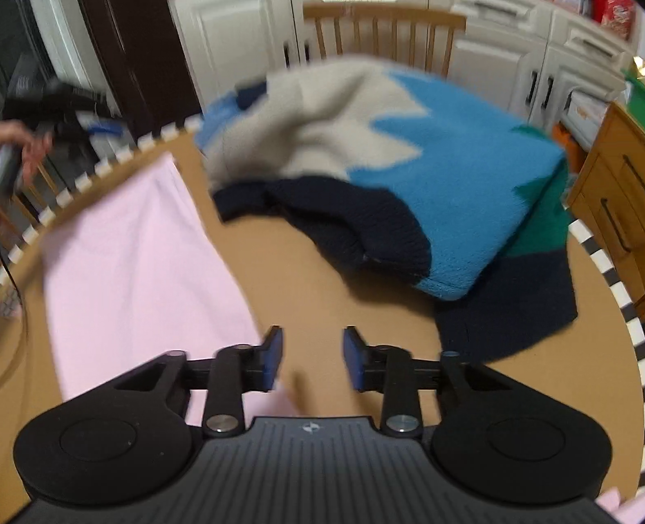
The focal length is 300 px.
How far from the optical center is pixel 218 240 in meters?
0.259

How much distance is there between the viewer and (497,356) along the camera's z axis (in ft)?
0.558

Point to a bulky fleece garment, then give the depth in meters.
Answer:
(426, 159), 0.209 meters

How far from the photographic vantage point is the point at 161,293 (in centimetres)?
22.9

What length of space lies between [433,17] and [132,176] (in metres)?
0.840

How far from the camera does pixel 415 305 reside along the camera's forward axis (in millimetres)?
207

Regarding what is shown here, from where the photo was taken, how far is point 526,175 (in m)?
0.163

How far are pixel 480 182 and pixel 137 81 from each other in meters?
1.947

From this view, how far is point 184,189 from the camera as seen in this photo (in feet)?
0.987

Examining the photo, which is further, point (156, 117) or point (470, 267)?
point (156, 117)

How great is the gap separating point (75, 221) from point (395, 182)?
401 mm

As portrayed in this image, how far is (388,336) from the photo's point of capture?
7.72 inches

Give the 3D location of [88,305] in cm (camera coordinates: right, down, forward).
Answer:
(-22.7, 4.2, 23.1)

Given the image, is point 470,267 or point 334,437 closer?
point 334,437

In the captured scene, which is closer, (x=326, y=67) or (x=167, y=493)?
(x=167, y=493)

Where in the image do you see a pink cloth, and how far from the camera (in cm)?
(135,274), 24.5 cm

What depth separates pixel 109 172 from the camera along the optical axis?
0.371 meters

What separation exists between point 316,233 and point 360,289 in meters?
0.055

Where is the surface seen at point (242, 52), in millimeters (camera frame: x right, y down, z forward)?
(-280, -753, 882)

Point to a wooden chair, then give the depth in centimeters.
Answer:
(376,36), 70.6 centimeters

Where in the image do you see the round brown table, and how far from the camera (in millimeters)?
[306, 282], 227 millimeters
